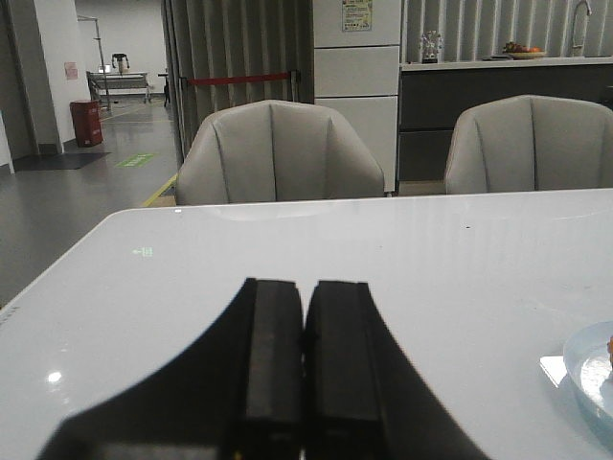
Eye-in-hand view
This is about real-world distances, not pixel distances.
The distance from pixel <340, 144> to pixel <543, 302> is 28.0 in.
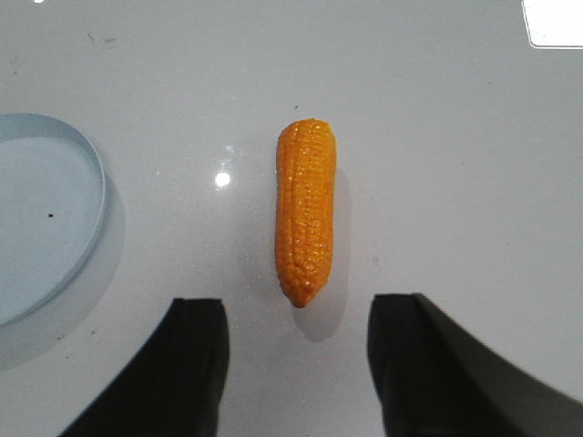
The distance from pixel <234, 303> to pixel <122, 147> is 6.6 in.
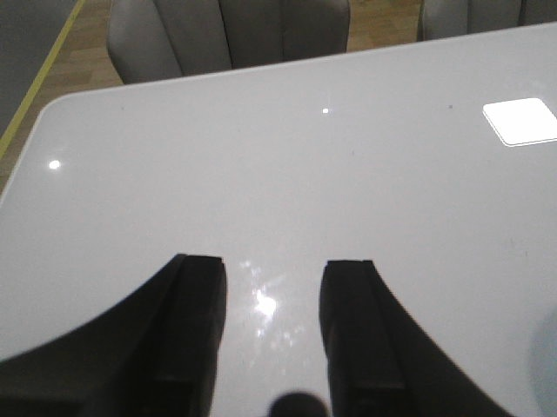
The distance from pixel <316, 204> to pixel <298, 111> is 7.3 in.
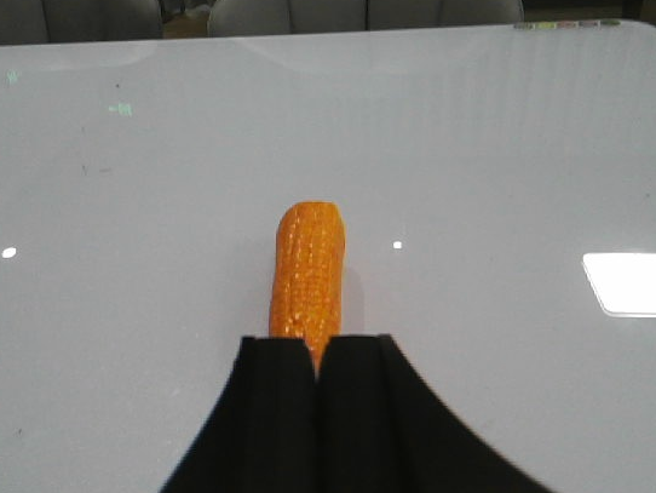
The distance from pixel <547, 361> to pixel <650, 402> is 2.0 in.
